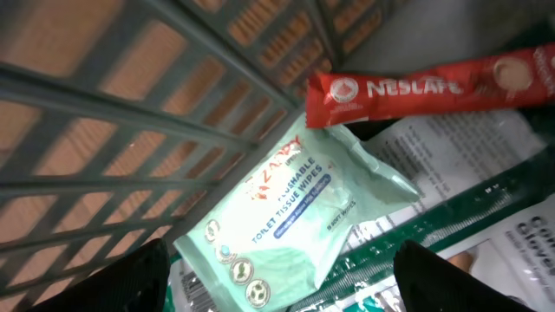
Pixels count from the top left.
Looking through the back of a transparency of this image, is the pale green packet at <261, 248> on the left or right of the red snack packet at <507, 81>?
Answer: Right.
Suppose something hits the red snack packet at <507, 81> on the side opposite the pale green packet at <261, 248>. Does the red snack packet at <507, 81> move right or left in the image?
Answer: Left.
